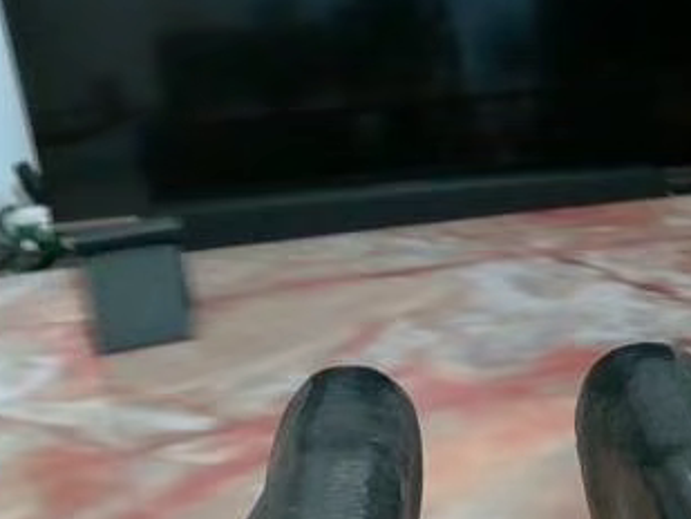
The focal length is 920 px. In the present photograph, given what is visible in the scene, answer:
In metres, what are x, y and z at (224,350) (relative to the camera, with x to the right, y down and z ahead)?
(-0.077, 0.060, 0.589)

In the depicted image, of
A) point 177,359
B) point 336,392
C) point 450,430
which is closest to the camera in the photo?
point 336,392

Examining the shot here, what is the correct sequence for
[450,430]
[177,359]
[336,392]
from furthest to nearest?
[177,359], [450,430], [336,392]

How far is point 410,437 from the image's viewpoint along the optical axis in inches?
3.56

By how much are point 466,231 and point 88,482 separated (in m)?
0.463

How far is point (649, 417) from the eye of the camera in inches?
3.31

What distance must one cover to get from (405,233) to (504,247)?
0.378 ft

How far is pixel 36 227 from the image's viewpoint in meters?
1.530

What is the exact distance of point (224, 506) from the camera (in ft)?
1.296

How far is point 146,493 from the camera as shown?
417 millimetres

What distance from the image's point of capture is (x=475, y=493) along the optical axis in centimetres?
37.7

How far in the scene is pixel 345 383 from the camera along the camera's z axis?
0.098 metres

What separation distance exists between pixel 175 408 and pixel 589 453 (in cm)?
43.2

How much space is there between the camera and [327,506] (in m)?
0.071

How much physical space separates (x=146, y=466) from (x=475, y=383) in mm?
176

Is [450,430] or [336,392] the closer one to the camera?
[336,392]

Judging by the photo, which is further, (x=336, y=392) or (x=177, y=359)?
(x=177, y=359)

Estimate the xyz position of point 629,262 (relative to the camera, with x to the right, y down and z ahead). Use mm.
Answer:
(212, 2, 658)

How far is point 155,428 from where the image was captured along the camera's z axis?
485 mm

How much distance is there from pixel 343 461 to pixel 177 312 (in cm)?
54.9

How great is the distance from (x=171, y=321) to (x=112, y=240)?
65 mm

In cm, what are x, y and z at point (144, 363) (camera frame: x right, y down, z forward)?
(-12.7, 6.7, 58.2)
